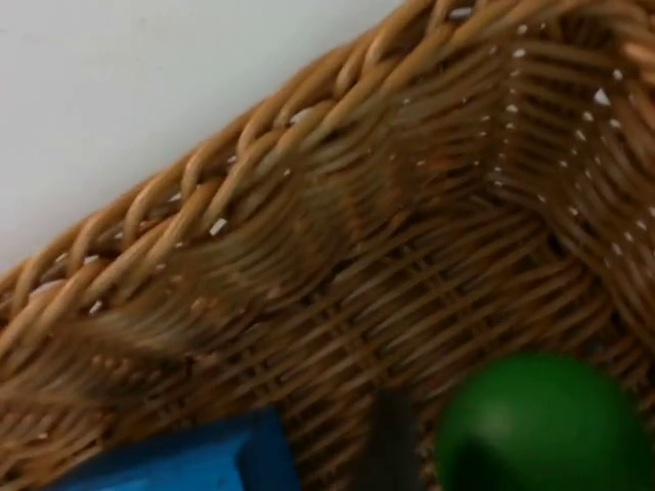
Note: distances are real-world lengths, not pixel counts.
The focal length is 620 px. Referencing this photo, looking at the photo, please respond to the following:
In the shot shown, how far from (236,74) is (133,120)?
32 millimetres

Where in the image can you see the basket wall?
[308,204]

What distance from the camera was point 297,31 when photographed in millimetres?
179

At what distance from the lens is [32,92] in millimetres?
178

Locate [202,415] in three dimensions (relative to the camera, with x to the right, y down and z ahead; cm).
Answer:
(-3.4, 4.1, 17.0)

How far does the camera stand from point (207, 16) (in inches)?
7.03

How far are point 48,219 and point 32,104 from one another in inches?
1.29

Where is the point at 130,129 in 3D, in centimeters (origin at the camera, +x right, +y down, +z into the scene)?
(-5.5, -3.8, 17.8)

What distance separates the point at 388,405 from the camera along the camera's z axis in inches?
4.14

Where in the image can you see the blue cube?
[194,459]

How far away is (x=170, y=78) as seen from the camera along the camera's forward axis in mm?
178

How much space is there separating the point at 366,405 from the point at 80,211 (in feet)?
0.32

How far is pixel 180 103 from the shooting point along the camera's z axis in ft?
0.58

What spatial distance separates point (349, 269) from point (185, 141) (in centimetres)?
6.0

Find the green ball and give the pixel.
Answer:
(537, 423)

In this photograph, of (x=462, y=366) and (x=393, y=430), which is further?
(x=462, y=366)

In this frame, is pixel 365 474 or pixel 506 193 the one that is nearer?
pixel 365 474

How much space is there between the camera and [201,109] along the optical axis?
0.18 metres

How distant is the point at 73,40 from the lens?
0.584 feet
